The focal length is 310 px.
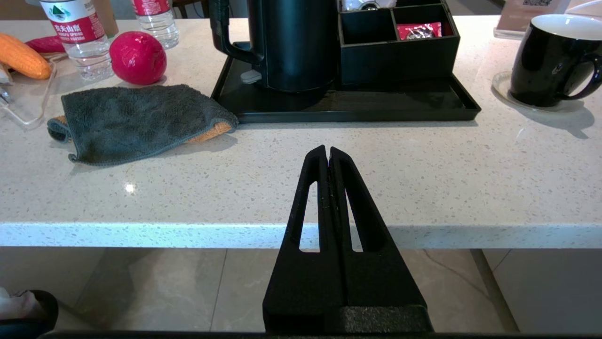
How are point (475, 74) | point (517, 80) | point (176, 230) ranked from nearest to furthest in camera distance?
point (176, 230), point (517, 80), point (475, 74)

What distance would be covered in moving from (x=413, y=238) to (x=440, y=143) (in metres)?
0.140

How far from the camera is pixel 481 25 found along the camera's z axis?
25.77 inches

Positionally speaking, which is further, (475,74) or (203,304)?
(203,304)

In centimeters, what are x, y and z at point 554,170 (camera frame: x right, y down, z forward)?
(28.4, -0.2, 33.8)

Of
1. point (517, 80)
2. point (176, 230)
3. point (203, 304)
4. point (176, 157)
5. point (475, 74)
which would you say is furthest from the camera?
point (203, 304)

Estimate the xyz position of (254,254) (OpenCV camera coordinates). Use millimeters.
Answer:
(-195, 343, 1271)

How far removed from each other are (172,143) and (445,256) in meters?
1.194

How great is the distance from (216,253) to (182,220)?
104.8 cm

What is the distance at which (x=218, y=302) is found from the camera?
115.2 cm

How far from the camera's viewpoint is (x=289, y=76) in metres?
0.448

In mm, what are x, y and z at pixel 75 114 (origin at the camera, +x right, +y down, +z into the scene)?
(-279, -71, 376)

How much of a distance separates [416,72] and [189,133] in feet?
1.118

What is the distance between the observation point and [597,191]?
314mm

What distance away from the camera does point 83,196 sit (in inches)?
13.01

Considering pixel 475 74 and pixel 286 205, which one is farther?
pixel 475 74

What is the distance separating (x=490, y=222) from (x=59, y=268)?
147.8cm

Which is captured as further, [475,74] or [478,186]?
[475,74]

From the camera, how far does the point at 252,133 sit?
403 mm

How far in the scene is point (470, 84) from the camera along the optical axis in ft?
1.569

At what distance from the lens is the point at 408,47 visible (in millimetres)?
435

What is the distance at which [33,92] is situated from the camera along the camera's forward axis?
48.7cm

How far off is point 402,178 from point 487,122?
16.9cm
